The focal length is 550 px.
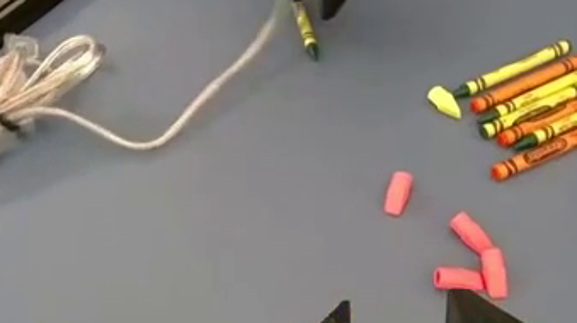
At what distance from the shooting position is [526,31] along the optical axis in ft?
1.263

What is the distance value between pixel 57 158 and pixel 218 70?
12.5 cm

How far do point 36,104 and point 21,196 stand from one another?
66 mm

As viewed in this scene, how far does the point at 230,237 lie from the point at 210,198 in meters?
0.032

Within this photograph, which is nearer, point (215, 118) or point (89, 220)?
point (89, 220)

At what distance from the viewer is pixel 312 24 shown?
42.3 centimetres

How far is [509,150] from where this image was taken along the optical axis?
0.324 m

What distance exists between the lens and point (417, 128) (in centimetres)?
34.7

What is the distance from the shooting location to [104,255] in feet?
1.066

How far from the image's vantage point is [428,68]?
0.377 meters

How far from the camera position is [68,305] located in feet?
1.012

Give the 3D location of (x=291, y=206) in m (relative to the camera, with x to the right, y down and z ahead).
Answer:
(0.003, 0.027, 0.325)

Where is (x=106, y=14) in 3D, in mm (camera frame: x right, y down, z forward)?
(-145, -117, 470)

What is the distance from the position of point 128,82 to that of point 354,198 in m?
0.195

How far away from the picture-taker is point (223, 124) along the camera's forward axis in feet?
1.226

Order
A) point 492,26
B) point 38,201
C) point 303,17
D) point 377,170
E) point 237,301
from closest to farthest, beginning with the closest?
1. point 237,301
2. point 377,170
3. point 38,201
4. point 492,26
5. point 303,17

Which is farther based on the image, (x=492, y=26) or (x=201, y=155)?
(x=492, y=26)

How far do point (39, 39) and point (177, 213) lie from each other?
0.222 m

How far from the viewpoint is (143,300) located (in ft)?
0.993

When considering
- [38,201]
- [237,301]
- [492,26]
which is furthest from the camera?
[492,26]

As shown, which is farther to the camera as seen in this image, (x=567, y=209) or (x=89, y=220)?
(x=89, y=220)

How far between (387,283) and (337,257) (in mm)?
31

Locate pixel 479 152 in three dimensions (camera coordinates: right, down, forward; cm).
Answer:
(11.6, -0.6, 32.8)
